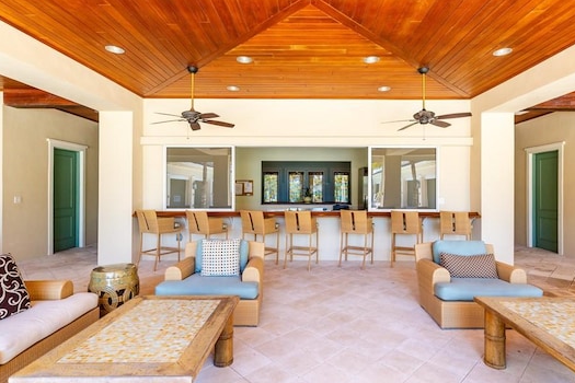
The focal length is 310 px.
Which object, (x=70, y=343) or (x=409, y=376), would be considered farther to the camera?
(x=409, y=376)

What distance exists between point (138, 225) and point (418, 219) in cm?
472

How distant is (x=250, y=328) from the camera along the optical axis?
2.92 meters

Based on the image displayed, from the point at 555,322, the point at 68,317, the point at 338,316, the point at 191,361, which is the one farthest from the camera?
the point at 338,316

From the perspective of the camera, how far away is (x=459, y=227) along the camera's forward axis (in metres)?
4.82

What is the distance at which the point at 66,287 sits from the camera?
2760 mm

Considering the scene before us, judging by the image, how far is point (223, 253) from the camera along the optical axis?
3420 mm

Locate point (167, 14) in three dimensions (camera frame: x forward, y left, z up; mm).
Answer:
(3173, 1184, 1756)

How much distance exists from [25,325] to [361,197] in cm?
748

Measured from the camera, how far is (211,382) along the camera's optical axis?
7.05 ft

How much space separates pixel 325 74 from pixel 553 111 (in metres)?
4.43

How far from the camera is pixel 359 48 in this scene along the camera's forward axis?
3.85 m

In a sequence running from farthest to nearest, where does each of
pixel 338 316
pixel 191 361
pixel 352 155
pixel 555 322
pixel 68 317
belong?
pixel 352 155 → pixel 338 316 → pixel 68 317 → pixel 555 322 → pixel 191 361

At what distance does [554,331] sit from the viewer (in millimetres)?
1810

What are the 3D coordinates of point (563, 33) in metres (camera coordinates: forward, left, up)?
(3.07, -2.87, 1.65)

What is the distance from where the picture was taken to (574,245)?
554cm

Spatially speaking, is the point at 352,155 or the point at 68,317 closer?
the point at 68,317

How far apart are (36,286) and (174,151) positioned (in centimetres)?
362

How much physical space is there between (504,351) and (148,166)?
5793mm

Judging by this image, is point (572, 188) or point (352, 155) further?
point (352, 155)

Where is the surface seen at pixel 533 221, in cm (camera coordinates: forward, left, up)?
(662, -546, -66)

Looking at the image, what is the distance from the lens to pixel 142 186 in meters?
5.91

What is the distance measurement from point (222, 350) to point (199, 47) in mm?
3398
